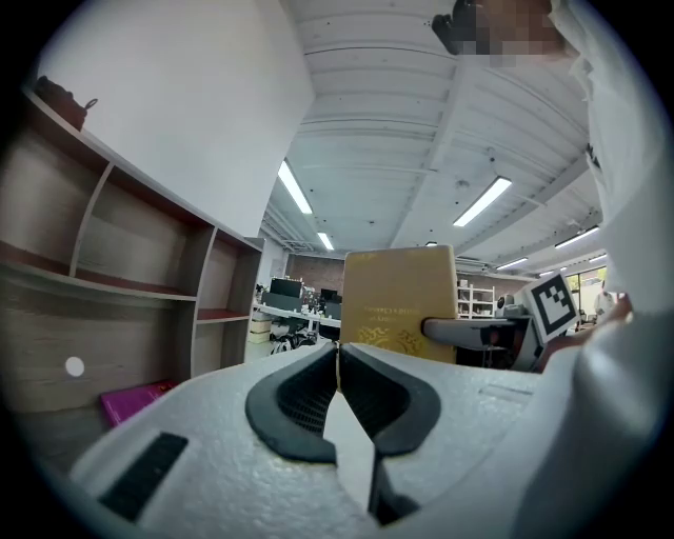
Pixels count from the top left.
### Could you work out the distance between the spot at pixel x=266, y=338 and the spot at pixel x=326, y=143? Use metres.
3.639 metres

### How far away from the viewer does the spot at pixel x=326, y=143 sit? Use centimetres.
167.5 centimetres

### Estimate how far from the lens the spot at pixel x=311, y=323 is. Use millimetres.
2626 millimetres

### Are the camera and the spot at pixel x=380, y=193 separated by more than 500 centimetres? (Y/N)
N

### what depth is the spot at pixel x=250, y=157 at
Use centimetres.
60.3 centimetres

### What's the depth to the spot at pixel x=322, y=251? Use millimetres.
4907 millimetres

